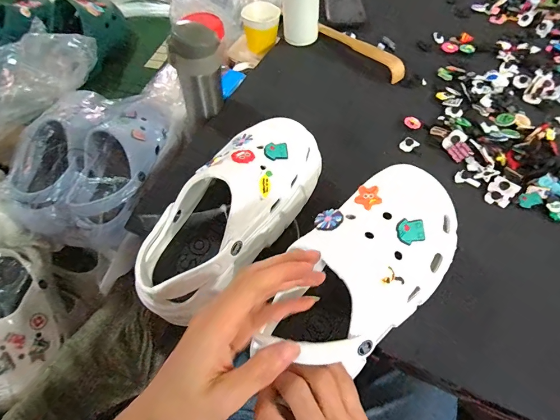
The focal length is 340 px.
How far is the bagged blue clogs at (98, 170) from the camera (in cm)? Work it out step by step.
Opposite edges: (142, 95), (70, 245)
True size ~ 26.4 cm
Size in the image = sqrt((142 - 70)**2 + (245 - 95)**2) = 166 px
Distance from the camera = focal length * true size / size in the image = 340 * 26.4 / 166 = 54.1 cm
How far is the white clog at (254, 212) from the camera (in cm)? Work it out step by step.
Opposite edges: (141, 302), (311, 132)
True size ~ 25.0 cm
Size in the image = sqrt((311 - 141)**2 + (302 - 132)**2) = 240 px
Distance from the camera = focal length * true size / size in the image = 340 * 25.0 / 240 = 35.4 cm
